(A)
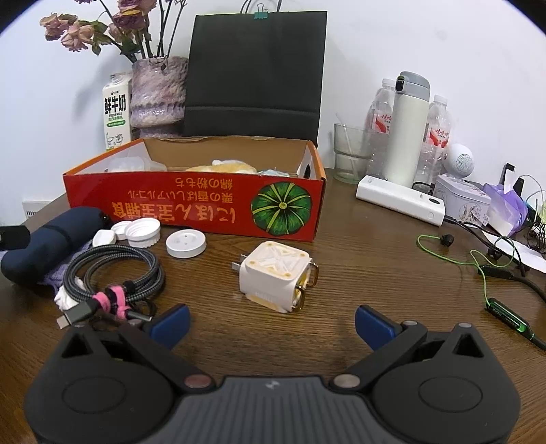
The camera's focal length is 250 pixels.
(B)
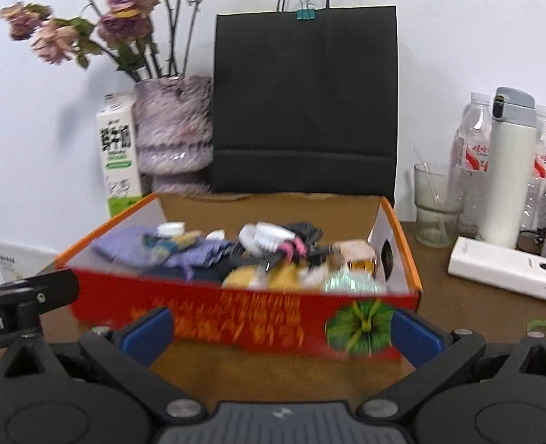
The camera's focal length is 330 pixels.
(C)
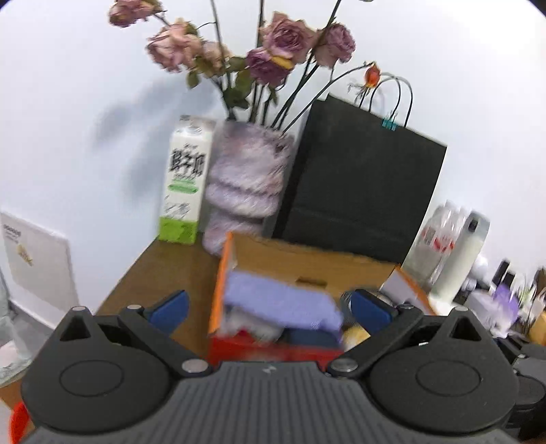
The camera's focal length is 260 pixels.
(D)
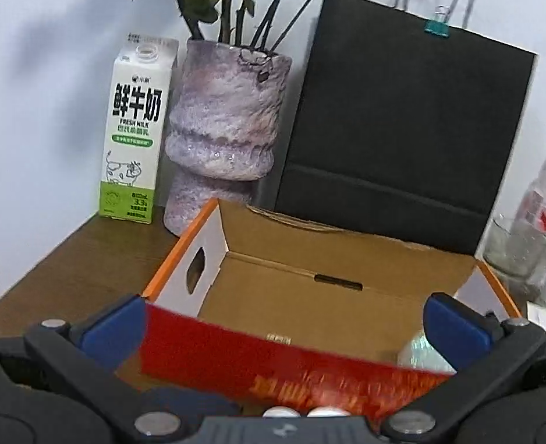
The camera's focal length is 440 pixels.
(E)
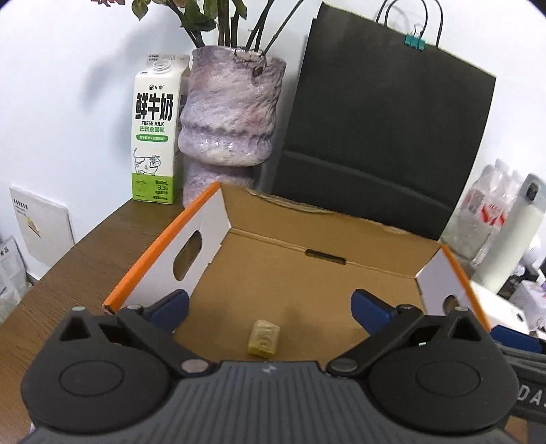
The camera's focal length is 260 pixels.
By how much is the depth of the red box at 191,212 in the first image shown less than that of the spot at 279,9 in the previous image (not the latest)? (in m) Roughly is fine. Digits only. 0.27
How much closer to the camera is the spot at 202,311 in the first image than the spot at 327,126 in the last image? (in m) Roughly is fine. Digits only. 0.10
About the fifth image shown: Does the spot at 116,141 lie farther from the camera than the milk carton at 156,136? yes
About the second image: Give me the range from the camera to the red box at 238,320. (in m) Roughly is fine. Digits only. 0.25
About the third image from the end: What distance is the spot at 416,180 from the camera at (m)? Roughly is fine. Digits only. 0.40
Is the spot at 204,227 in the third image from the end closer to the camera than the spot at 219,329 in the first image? no
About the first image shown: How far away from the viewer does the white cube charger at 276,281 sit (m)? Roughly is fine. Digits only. 0.17
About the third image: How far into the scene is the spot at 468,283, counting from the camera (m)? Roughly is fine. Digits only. 0.57
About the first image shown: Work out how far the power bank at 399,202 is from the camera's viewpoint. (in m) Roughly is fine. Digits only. 0.35
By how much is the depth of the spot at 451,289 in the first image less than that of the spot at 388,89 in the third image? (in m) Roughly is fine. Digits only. 0.23
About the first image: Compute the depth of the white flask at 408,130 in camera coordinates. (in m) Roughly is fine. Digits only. 0.35
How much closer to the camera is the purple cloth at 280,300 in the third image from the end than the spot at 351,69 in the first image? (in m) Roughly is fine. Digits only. 0.13
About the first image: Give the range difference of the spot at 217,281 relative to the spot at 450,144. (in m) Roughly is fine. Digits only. -0.24
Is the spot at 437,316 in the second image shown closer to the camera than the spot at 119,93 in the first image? yes
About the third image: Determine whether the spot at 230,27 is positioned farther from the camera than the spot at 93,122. no
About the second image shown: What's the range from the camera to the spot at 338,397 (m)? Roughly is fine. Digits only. 0.22
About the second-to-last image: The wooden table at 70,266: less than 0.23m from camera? no
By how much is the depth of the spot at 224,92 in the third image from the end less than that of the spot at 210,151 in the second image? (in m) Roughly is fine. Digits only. 0.16
